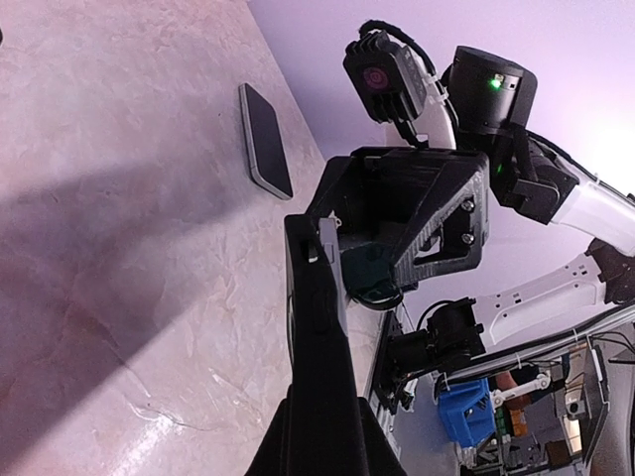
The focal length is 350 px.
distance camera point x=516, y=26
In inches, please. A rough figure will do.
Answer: Depth: 19in.
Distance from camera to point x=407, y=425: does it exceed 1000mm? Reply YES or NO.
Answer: NO
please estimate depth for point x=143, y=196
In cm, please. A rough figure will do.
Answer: That's 21cm.
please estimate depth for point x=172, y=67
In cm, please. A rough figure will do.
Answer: It's about 28cm away.
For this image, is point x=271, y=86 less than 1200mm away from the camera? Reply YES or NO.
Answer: YES
